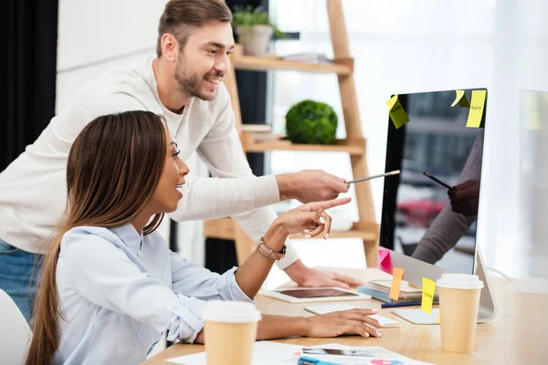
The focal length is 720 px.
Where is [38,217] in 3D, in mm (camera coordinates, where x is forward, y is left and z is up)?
(1938, 637, -95)

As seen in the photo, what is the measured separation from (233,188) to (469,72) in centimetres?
185

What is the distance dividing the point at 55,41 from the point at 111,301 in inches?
81.3

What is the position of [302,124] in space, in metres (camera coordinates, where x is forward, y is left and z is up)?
(3.29, -0.13, 0.27)

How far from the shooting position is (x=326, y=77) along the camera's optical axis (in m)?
3.79

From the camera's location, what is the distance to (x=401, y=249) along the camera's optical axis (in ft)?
5.75

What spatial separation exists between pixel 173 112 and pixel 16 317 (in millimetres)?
868

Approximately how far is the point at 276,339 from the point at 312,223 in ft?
0.96

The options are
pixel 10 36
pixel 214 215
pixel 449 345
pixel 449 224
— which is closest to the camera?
pixel 449 345

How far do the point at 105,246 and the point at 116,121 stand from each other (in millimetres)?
265

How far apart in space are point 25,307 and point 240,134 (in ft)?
4.77

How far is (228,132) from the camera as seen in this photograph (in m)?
2.20

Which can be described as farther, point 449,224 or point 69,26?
point 69,26

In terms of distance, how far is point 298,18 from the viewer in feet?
12.5

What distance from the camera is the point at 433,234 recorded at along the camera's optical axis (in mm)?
1589

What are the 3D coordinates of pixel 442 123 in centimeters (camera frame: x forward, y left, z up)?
(158, -37, 13)

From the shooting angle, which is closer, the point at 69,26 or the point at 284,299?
the point at 284,299

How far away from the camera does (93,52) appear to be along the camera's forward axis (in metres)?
3.10

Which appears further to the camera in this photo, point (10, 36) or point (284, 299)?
point (10, 36)

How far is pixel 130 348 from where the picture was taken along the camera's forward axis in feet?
4.29

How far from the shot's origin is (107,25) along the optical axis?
312 centimetres

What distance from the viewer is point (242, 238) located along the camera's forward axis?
3.07 metres

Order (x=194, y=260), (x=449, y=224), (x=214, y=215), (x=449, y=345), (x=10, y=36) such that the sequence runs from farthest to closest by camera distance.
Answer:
(x=194, y=260)
(x=10, y=36)
(x=214, y=215)
(x=449, y=224)
(x=449, y=345)
